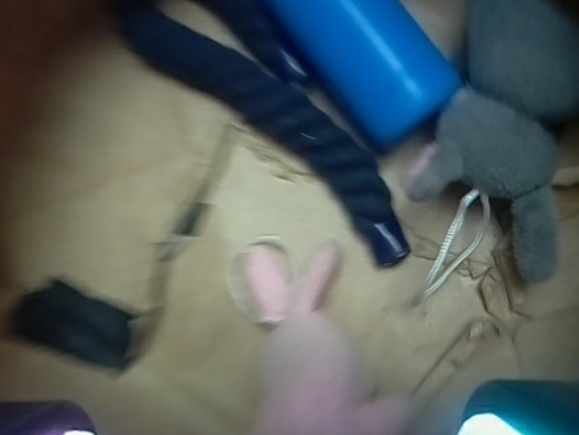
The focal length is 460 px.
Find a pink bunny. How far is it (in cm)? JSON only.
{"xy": [315, 434], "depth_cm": 12.8}
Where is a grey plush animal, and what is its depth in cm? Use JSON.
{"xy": [513, 117], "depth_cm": 12.9}
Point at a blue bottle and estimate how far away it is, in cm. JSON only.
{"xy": [355, 28], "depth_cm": 14.0}
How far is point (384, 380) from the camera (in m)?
0.160
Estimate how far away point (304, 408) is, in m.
0.130
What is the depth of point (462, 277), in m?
0.156
